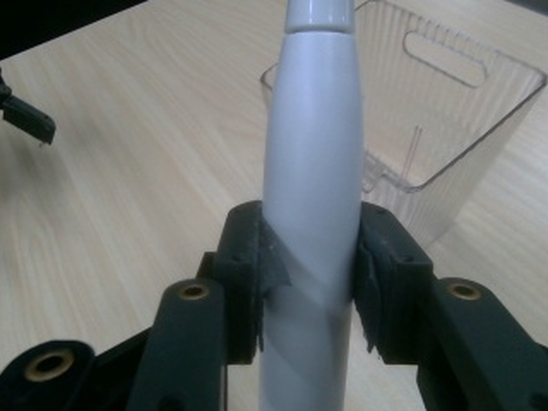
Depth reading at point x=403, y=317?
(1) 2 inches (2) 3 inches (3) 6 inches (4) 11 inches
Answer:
2
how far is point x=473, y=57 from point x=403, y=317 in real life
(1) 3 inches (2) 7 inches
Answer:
2
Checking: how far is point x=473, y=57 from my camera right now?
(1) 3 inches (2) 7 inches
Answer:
2
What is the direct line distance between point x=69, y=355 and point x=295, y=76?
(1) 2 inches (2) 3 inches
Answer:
2
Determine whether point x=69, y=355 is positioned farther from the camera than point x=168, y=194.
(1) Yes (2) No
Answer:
2
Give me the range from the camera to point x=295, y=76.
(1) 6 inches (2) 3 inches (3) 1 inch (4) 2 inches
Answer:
2
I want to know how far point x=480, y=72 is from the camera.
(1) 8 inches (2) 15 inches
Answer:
1
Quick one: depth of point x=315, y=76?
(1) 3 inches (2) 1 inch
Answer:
1
